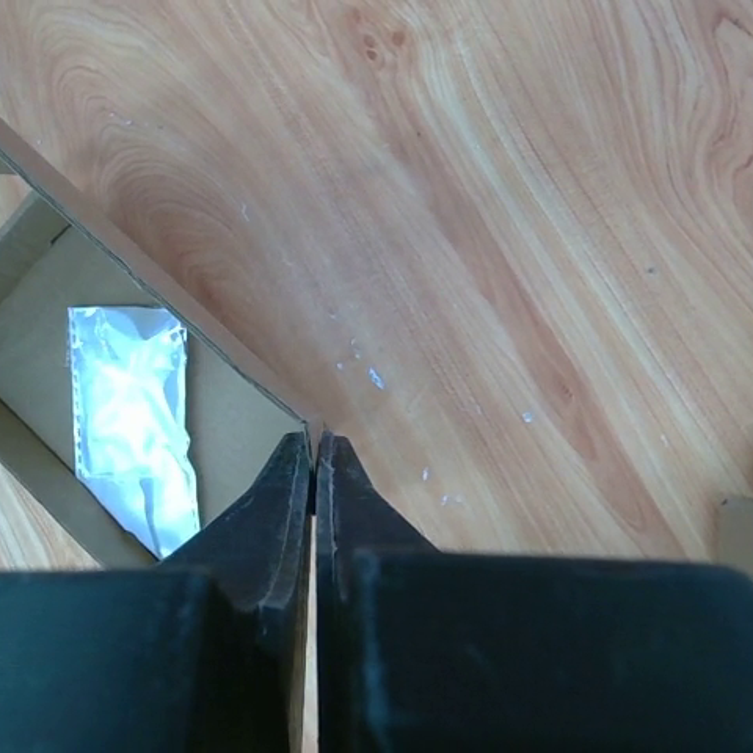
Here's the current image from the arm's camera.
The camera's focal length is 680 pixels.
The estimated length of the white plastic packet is 9 centimeters.
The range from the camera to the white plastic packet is 25 centimeters.
